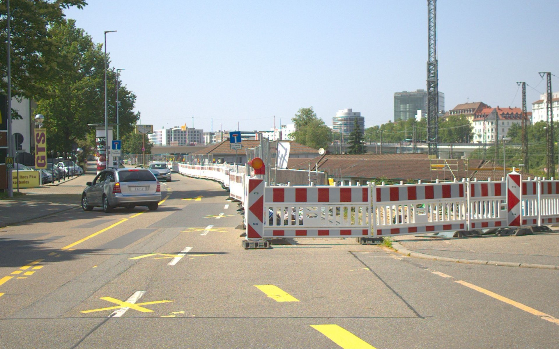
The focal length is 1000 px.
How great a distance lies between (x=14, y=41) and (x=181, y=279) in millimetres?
34807

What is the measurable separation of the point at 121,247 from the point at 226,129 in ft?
111

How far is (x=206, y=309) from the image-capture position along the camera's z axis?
10.1 m

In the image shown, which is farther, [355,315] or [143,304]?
[143,304]

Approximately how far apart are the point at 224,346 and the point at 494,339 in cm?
220

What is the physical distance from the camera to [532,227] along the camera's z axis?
19.2 metres

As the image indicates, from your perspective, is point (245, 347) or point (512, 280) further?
point (512, 280)

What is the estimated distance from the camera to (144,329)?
8862 millimetres

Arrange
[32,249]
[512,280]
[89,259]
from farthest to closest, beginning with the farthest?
1. [32,249]
2. [89,259]
3. [512,280]

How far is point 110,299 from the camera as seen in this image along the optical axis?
10804 millimetres

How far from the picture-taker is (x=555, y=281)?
12.2 m

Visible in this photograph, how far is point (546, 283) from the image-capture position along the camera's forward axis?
12.0 m

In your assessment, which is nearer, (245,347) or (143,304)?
(245,347)

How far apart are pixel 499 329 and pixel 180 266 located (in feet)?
21.0

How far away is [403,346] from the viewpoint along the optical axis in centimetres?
799

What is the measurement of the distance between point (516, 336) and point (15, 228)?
18.5m

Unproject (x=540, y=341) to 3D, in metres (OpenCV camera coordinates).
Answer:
(2.13, 1.37, 8.07)

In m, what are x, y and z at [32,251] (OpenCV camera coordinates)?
(-4.22, 1.38, 17.16)

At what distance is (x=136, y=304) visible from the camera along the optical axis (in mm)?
10445

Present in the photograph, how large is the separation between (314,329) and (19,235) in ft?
45.7

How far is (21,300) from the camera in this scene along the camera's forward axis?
10874 mm

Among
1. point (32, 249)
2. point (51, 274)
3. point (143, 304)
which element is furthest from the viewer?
point (32, 249)

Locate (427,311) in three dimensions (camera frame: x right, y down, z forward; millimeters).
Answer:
(1493, 1387, 9936)
